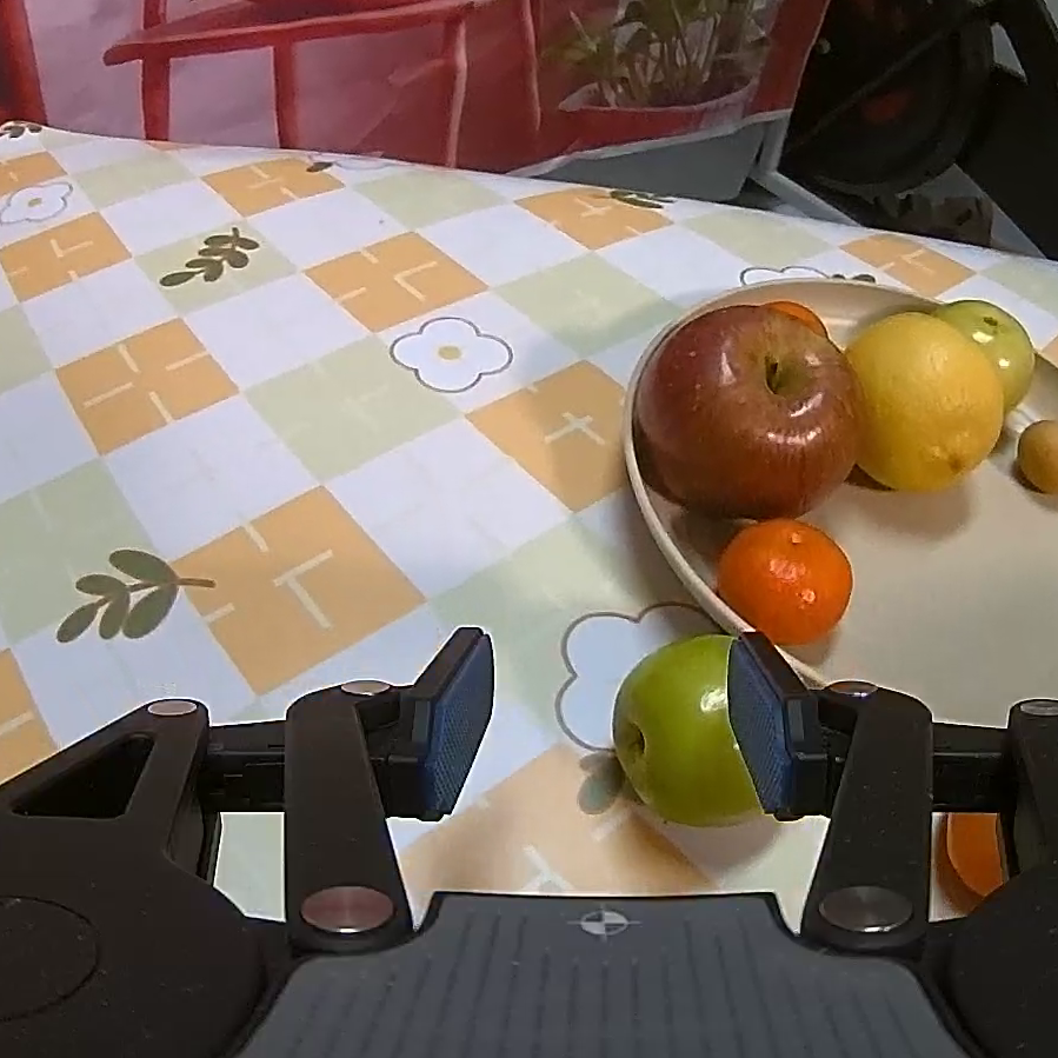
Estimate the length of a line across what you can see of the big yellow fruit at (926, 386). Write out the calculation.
True size: about 5.6 cm
Endpoints: (918, 312), (938, 489)
Size in pixels = sqrt((938 - 918)^2 + (489 - 312)^2) = 178 px
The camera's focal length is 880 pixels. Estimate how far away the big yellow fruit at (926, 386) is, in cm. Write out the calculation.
Depth = focal length * true size / size in pixels = 880 * 5.6 / 178 = 27.7 cm
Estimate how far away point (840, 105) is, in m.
1.285
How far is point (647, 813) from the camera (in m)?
0.204
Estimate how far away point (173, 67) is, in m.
0.652
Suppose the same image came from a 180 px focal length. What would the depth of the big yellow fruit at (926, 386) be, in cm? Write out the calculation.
Depth = focal length * true size / size in pixels = 180 * 5.6 / 178 = 5.7 cm
